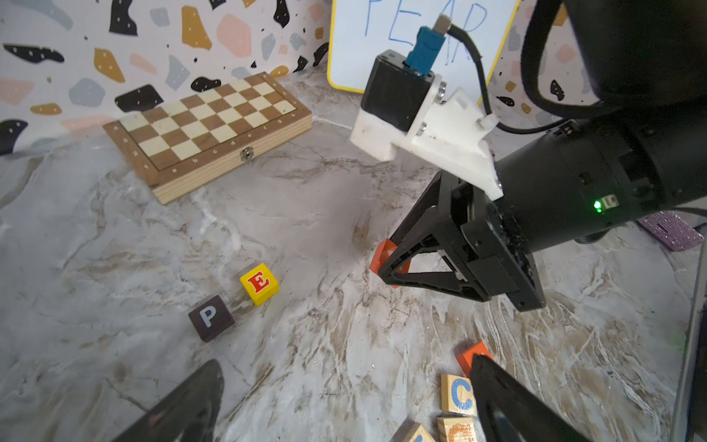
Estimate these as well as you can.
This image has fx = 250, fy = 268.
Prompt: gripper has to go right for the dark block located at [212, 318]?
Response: no

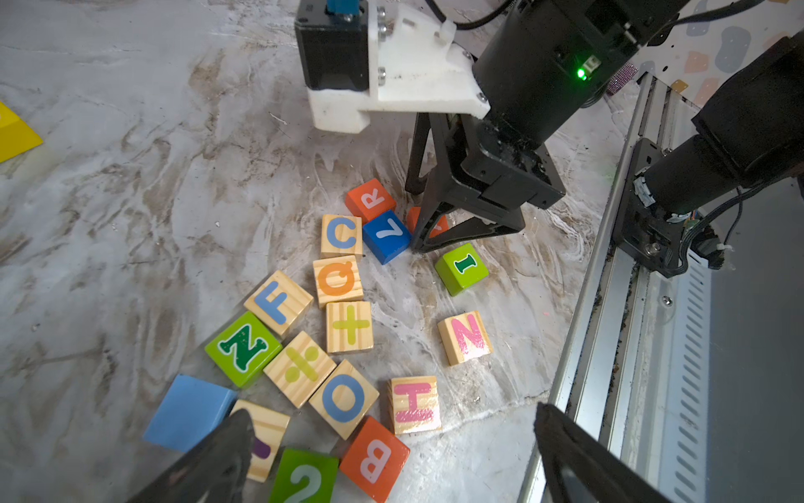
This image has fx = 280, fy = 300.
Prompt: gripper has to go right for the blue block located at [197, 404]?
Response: no

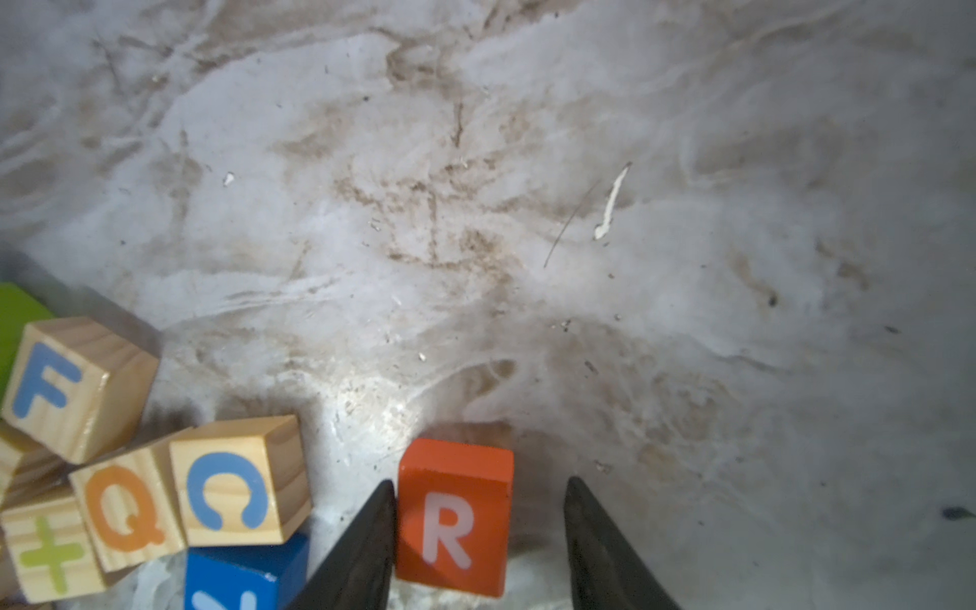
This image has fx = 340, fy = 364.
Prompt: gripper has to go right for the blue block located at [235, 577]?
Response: no

